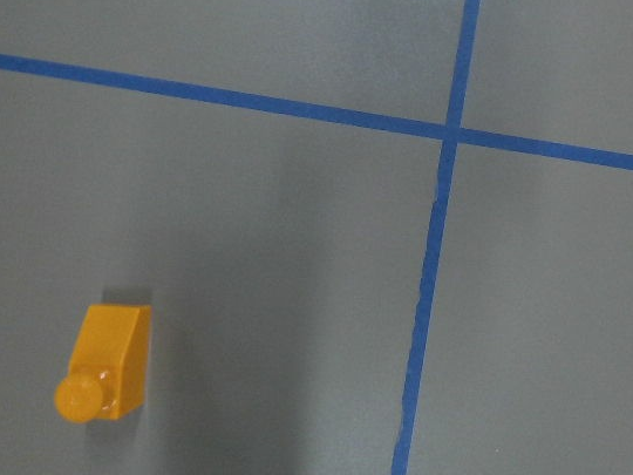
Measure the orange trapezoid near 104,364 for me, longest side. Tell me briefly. It measures roughly 6.6 centimetres.
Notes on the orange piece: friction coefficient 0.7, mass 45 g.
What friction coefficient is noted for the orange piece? The noted friction coefficient of the orange piece is 0.7.
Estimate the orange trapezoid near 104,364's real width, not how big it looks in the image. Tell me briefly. Looks like 4.5 centimetres.
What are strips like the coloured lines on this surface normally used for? They are normally used to mark out areas or boundaries on a surface.
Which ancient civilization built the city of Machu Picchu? The Inca
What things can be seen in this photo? An orange block with a rounded knob-like part and two crossing blue lines can be seen on a grey surface.
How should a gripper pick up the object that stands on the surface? Close the gripper gently on opposite sides of its block-shaped body and lift it straight up.
